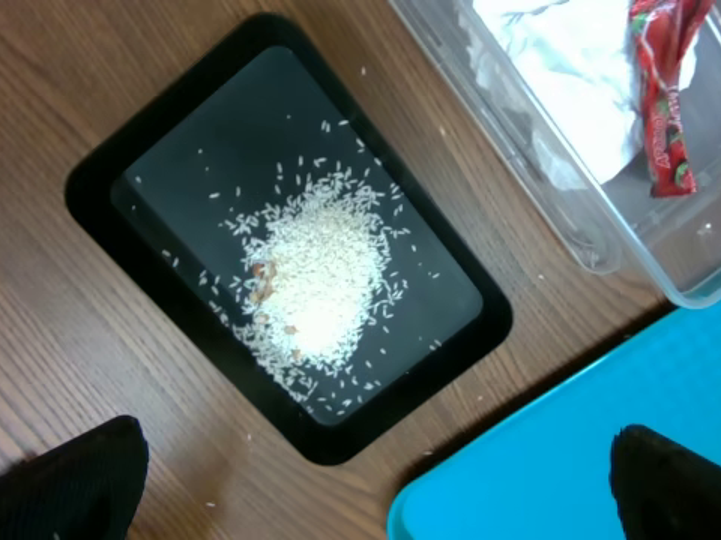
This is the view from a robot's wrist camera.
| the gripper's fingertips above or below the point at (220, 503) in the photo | above |
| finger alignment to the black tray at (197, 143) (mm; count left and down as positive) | 131, -3 |
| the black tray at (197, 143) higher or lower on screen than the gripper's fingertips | higher |
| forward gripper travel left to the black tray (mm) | 277 |
